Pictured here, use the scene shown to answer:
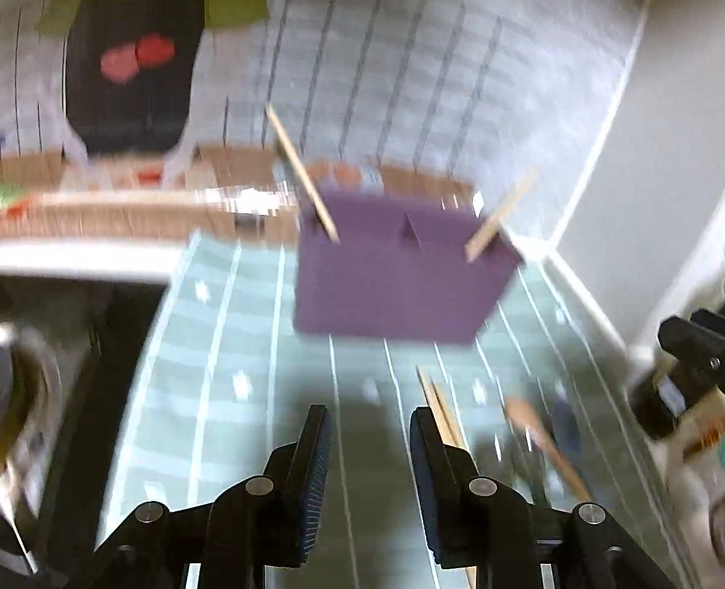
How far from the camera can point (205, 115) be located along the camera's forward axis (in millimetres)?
315

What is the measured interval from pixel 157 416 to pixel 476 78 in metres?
0.415

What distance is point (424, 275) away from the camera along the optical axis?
283 millimetres

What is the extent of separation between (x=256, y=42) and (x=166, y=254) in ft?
0.789

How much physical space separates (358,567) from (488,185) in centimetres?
39.9

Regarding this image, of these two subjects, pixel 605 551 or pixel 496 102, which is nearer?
pixel 605 551

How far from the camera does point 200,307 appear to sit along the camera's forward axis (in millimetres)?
307

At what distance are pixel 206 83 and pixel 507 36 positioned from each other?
0.303 metres

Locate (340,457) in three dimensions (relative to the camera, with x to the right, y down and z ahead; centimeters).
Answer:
(-1.5, 11.2, 23.7)

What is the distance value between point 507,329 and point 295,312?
236 mm

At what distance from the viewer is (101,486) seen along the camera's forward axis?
6.59 inches

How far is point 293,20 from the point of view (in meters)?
0.268

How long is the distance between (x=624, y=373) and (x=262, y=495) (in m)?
0.398

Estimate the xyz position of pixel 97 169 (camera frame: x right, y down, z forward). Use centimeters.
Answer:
(-30.0, -14.8, 32.2)

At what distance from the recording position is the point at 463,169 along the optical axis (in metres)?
0.387

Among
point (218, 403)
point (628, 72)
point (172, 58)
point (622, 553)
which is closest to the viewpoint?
point (622, 553)

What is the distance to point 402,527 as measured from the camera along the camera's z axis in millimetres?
203

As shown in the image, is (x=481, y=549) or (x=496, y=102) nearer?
(x=481, y=549)

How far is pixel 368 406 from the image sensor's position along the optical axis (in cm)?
27.5

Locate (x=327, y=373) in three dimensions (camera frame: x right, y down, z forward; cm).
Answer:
(-2.9, 6.4, 29.2)

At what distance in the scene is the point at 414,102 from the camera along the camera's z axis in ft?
1.100

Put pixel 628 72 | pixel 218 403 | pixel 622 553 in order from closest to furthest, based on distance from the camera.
pixel 622 553
pixel 218 403
pixel 628 72

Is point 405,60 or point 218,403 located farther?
point 405,60
